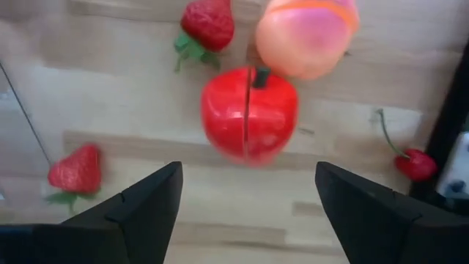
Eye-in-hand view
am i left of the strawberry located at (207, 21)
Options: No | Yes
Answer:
No
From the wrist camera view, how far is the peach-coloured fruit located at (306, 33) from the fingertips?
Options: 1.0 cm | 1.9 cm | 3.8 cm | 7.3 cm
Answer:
7.3 cm
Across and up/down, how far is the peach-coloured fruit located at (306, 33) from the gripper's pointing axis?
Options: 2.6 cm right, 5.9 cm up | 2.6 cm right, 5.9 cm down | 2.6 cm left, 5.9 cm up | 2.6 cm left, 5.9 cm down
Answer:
2.6 cm right, 5.9 cm up
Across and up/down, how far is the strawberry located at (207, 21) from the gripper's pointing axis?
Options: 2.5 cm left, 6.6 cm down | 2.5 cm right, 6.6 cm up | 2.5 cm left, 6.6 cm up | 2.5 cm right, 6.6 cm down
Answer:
2.5 cm left, 6.6 cm up
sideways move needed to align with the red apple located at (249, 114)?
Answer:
0.2 cm left.
